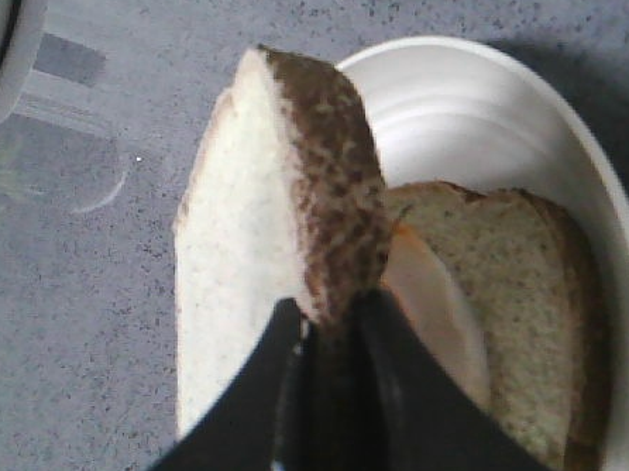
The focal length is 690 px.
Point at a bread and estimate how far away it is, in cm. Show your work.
Location: (511, 247)
Endpoints: (468, 191), (599, 446)
Apparent size = √((599 - 468)² + (446 - 191)²) = 287 px
Actual size ≈ 6.6 cm
Distance = focal length · actual size / apparent size = 690 · 6.6 / 287 = 15.9 cm
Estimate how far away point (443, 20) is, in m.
0.234
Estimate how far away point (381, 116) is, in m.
0.231
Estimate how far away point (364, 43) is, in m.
0.264
